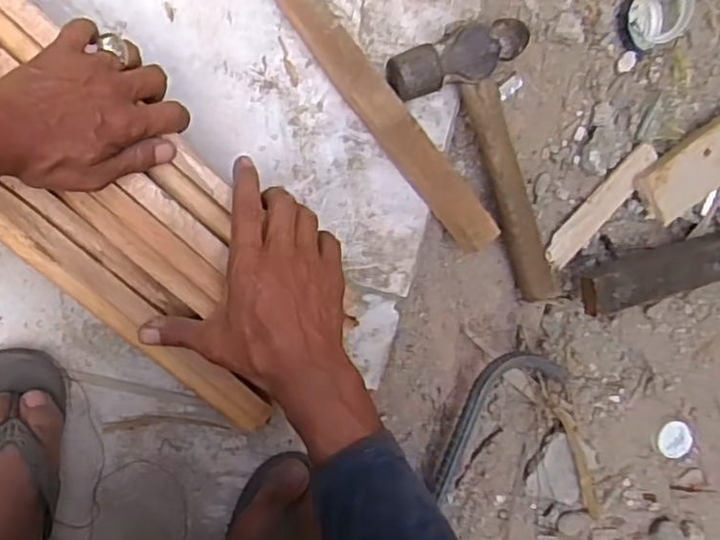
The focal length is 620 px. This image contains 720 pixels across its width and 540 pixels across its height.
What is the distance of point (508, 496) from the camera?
2.196 feet

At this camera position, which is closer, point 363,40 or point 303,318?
point 303,318

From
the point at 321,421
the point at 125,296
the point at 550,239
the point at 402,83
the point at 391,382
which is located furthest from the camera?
the point at 550,239

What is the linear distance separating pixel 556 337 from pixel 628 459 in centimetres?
16.2

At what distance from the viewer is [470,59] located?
1.733ft

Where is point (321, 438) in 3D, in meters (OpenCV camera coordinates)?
(-0.026, 0.104, 0.388)

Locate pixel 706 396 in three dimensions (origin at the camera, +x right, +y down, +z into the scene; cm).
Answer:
(36.0, 13.5, 73.2)

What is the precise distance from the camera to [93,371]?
486mm

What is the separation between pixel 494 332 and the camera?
2.068 ft

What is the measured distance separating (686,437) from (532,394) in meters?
0.18

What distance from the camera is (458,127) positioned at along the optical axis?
58.4 cm

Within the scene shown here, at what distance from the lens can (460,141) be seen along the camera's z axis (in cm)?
58.8

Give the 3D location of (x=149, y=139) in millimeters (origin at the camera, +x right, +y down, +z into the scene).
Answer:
(-144, -89, 407)

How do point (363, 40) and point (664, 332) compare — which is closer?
point (363, 40)

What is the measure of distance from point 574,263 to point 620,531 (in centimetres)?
29.0

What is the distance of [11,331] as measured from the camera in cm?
46.7

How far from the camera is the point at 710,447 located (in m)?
0.73

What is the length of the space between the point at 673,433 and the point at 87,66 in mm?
670

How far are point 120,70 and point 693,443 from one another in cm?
66.7

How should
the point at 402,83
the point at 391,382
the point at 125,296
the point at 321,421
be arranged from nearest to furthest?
the point at 321,421
the point at 125,296
the point at 402,83
the point at 391,382

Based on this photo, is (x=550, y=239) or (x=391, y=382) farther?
(x=550, y=239)

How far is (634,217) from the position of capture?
2.242 ft

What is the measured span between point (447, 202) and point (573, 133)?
0.595ft
